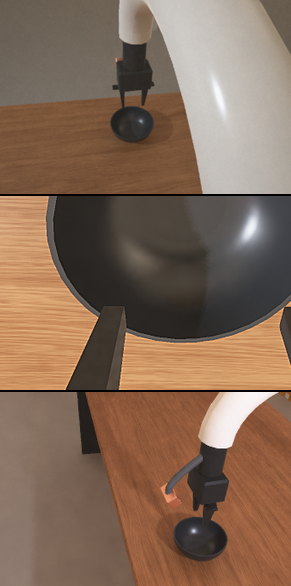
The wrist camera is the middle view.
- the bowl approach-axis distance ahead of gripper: 9.7 cm
